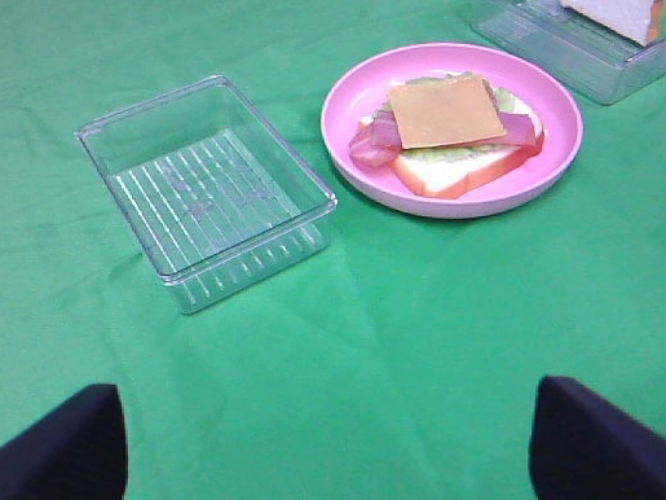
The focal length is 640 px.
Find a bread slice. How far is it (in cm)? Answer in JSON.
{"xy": [626, 3], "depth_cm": 62.0}
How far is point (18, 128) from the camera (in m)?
0.60
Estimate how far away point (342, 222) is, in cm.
49.6
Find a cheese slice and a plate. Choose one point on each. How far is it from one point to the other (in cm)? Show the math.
Cheese slice: at (450, 110), depth ≈ 52.4 cm
Plate: at (358, 91), depth ≈ 57.6 cm
Offset across the image ≈ 7.8 cm
Depth offset = 57.6 - 52.4 = 5.2 cm
Distance = √(offset across the image² + depth offset²) = √(7.8² + 5.2²) = 9.4 cm
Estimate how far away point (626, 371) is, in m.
0.40
